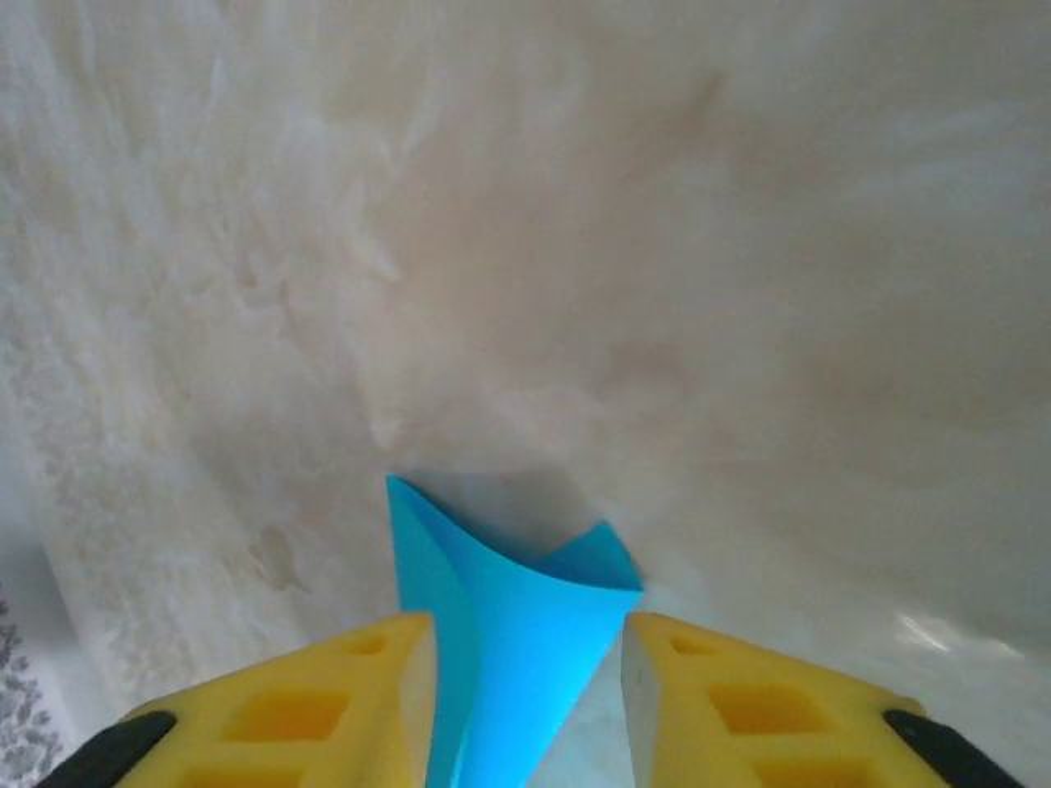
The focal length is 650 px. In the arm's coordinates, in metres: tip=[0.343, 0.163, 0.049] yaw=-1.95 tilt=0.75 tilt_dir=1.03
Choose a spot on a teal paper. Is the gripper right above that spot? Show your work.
Teal paper: at (527, 632)
Where the gripper would land: (671, 537)
Error right in the image ≈ -0.025 m
Error up in the image ≈ -0.027 m
Image right, in the arm's axes = (cos(yaw), sin(yaw)) = (cos(-1.95), sin(-1.95)) = (-0.370, -0.929)
Image up, in the arm's axes = (-sin(yaw), cos(yaw)) = (0.929, -0.370)
Move = error right · image right + error up · image up = -0.025 · (-0.370, -0.929) + (-0.027) · (0.929, -0.370) = (-0.016, 0.033) m
Target = tip + move = (0.343, 0.163) + (-0.016, 0.033) = (0.327, 0.196) m
Length of the move = √((-0.016)² + 0.033²) = 0.037 m
Lined up (within 0.02 m)? 0.037 ≥ 0.02, so no
